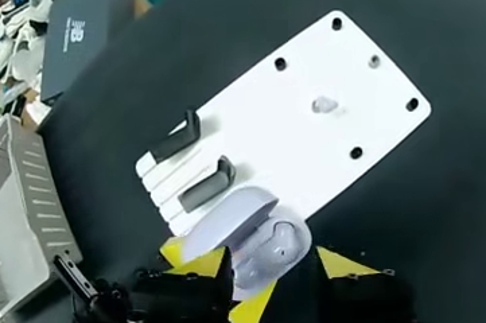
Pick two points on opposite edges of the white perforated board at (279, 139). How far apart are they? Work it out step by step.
Physical size ≈ 15.8 cm
Edges: (235, 82), (328, 202)
Size in pixels = √((328 - 235)² + (202 - 82)²) = 152 px
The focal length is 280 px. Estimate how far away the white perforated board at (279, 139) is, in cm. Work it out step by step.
Depth = focal length · physical size / size in pixels = 280 · 15.8 / 152 = 29.1 cm
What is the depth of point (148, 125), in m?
0.317
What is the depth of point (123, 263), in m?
0.292
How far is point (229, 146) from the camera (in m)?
0.289
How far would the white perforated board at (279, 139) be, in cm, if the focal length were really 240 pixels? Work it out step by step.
Depth = focal length · physical size / size in pixels = 240 · 15.8 / 152 = 24.9 cm
